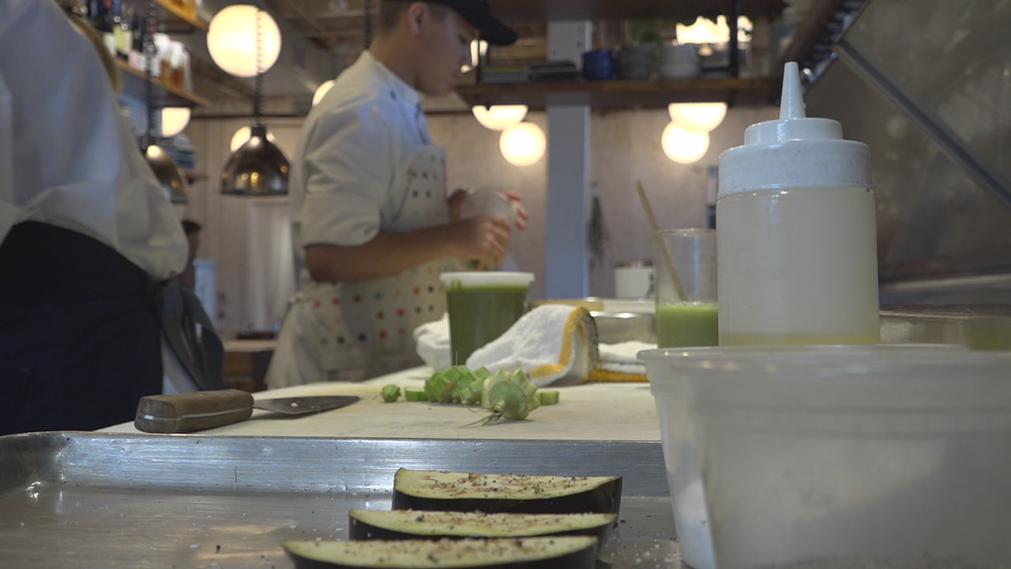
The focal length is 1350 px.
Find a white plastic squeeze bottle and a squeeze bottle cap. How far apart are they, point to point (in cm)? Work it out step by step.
White plastic squeeze bottle: at (797, 232), depth ≈ 63.8 cm
Squeeze bottle cap: at (794, 151), depth ≈ 63.7 cm
Difference across the image ≈ 3.8 cm
Depth difference = 63.8 - 63.7 = 0.1 cm
Total distance = √(difference across the image² + depth difference²) = √(3.8² + 0.1²) = 3.8 cm
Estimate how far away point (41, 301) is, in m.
1.396
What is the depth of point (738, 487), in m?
0.550
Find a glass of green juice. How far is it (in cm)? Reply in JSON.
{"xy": [693, 292], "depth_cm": 108.9}
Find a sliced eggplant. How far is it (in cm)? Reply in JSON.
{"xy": [446, 554], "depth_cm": 56.0}
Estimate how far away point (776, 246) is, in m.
0.643
